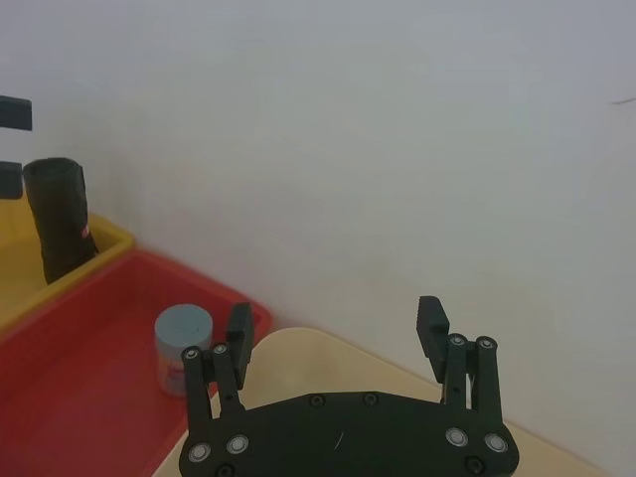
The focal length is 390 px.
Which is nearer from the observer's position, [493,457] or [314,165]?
[493,457]

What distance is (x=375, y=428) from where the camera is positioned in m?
0.11

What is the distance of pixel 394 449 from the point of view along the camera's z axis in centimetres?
10.1

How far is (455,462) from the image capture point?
9.7cm

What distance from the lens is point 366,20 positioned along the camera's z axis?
0.827 ft

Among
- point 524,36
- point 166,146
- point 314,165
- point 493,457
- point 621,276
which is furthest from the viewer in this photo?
point 166,146

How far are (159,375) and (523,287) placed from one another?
0.32 metres

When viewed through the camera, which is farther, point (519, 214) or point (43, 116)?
point (43, 116)

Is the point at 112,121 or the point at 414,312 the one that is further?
the point at 112,121

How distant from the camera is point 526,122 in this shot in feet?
0.77

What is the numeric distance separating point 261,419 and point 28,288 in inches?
17.46

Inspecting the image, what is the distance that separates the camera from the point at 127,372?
1.241ft

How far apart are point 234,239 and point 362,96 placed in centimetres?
19.6

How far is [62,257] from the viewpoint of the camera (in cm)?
38.8

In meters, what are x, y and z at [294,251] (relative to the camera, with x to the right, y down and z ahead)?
(-0.024, 0.013, 0.371)

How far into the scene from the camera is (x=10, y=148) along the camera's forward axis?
47.2 centimetres

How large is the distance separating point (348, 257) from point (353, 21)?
7.22 inches

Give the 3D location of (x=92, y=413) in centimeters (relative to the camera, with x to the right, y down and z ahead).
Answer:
(-20.0, 15.5, 34.0)

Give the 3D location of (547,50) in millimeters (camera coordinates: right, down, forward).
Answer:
(126, -105, 214)

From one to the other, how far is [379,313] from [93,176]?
345 millimetres

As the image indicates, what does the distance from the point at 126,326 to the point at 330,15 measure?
0.36 meters

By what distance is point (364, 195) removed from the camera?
1.017 feet

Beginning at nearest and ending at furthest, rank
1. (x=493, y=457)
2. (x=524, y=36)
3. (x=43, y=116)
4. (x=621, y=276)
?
(x=493, y=457)
(x=524, y=36)
(x=621, y=276)
(x=43, y=116)
